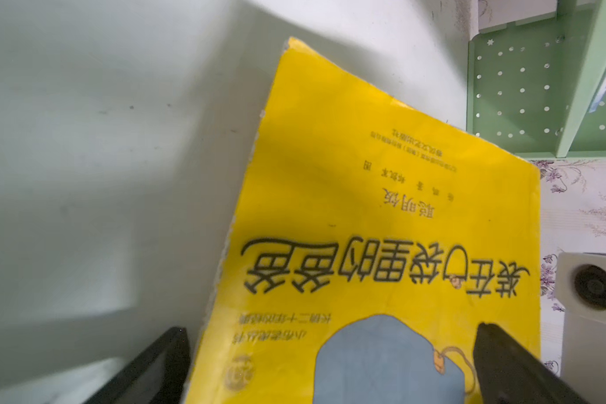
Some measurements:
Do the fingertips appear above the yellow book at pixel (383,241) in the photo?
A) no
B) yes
A
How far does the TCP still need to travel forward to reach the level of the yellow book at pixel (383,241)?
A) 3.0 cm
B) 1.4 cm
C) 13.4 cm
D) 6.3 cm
A
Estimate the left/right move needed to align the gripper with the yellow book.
Right: 2.0 cm.
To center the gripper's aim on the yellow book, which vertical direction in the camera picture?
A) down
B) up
B
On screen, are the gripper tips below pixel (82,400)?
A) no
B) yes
A
